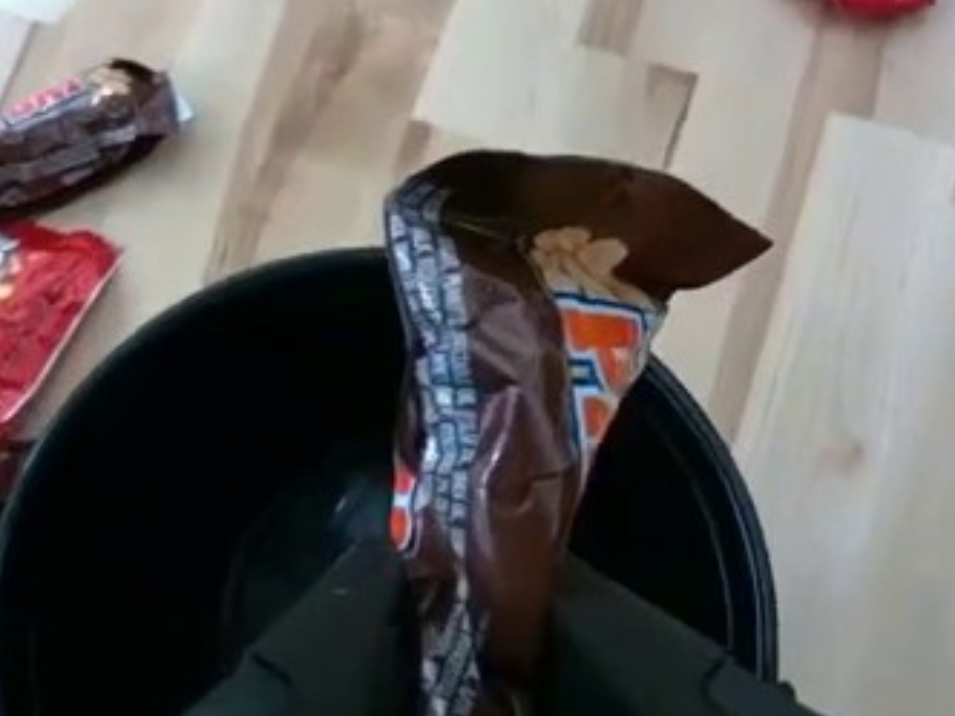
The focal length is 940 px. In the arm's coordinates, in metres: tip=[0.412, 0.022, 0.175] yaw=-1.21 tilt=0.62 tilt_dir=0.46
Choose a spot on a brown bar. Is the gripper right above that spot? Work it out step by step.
Brown bar: pixel (487, 435)
Where the gripper would land: (459, 579)
Offset right in the picture ~ 0.002 m
Offset up in the picture ~ 0.012 m
Picture right, in the arm's axes = (cos(yaw), sin(yaw)) = (cos(-1.21), sin(-1.21)) = (0.353, -0.936)
Picture up, in the arm's axes = (-sin(yaw), cos(yaw)) = (0.936, 0.353)
Move = offset right * picture right + offset up * picture up = 0.002 * (0.353, -0.936) + 0.012 * (0.936, 0.353) = (0.012, 0.002) m
New position = tip + move = (0.412, 0.022) + (0.012, 0.002) = (0.424, 0.024) m
Distance to move = sqrt(0.012**2 + 0.002**2) = 0.012 m
Lined up (within 0.02 m)? 0.012 < 0.02, so yes
